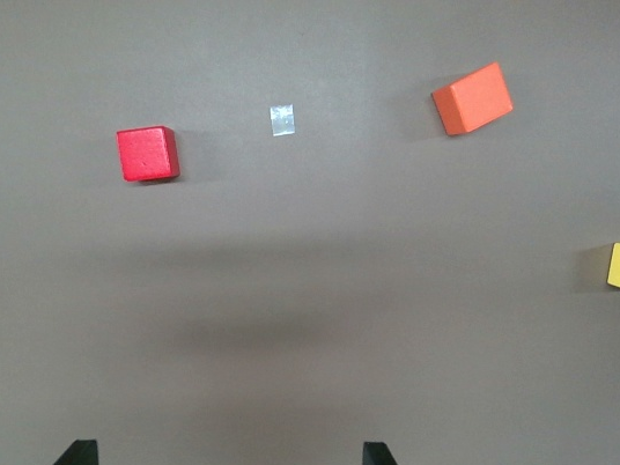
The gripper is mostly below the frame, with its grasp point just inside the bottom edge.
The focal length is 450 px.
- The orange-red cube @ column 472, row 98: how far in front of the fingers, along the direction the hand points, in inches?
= 11.5
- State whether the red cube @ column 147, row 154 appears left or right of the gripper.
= left
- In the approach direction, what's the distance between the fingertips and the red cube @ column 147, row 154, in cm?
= 29.8
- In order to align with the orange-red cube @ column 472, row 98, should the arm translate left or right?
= right
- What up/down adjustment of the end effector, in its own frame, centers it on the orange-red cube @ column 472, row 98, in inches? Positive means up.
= 8.6
